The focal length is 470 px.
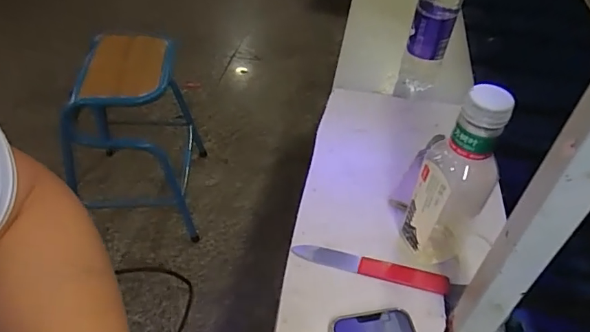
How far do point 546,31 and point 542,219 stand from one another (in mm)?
749

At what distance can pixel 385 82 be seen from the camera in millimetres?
791

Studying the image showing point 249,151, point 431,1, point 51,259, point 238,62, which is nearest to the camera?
point 51,259

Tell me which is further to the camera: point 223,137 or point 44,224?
point 223,137

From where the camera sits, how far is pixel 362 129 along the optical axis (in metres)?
0.67

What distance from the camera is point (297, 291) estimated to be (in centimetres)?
48.8

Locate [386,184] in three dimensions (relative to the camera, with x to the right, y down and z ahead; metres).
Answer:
(0.117, 0.024, 0.596)

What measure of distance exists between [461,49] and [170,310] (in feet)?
3.12

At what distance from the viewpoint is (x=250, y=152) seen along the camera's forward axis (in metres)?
1.68

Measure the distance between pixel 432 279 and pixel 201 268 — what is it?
941 millimetres

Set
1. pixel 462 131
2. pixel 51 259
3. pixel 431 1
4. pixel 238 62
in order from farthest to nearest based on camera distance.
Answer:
pixel 238 62 > pixel 431 1 > pixel 462 131 > pixel 51 259

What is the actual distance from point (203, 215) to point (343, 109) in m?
0.87

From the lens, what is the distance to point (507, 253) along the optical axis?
14.05 inches

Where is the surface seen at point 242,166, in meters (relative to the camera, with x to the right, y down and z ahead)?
(-0.182, 0.001, 1.625)

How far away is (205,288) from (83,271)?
3.232 feet

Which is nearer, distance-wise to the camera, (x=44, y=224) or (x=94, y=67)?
(x=44, y=224)

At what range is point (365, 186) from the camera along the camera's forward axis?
1.941 feet

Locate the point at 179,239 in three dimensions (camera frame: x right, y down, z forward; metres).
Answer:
(-0.346, 0.218, 1.402)

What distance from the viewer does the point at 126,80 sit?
1446mm

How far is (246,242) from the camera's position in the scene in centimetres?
141.4

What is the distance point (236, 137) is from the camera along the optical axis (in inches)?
68.19

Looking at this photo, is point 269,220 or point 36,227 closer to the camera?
point 36,227

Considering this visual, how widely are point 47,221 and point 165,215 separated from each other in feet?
3.69
